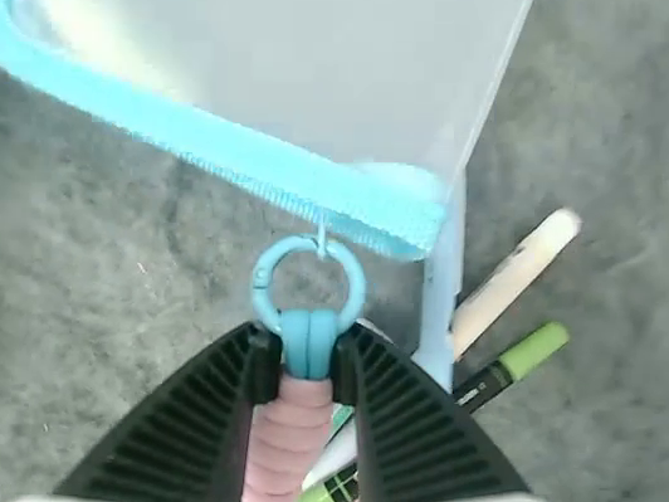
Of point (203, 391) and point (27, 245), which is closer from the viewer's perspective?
point (203, 391)

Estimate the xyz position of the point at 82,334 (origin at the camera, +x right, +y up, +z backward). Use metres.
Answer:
(-0.087, -0.029, -0.200)

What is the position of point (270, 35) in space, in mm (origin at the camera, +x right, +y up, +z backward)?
(-21, 72, -189)

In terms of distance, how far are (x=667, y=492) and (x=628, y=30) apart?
17.2 cm

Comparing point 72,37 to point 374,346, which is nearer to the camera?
point 374,346

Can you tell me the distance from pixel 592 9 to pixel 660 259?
9.4 cm

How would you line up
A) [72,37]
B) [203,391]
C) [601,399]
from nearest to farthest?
[203,391] < [72,37] < [601,399]

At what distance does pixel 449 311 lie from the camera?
0.629 feet

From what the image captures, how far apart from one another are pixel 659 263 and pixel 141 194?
18.8cm

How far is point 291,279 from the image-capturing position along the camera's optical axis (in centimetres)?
20.2

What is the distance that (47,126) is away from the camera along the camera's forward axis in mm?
192

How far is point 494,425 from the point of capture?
0.689 feet

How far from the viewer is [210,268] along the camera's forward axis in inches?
7.86

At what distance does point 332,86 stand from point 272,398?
0.109 meters

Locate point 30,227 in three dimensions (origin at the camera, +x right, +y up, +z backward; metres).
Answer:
(-0.103, 0.008, -0.195)

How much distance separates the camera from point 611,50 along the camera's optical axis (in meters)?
0.199

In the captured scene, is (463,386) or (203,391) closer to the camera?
(203,391)

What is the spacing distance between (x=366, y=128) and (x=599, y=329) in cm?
11.3

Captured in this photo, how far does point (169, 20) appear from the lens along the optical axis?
0.616ft

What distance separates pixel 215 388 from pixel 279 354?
2.3 centimetres

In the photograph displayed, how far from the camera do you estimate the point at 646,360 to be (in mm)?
211

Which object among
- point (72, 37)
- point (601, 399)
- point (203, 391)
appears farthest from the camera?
point (601, 399)

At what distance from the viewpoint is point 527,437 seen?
21.1 centimetres
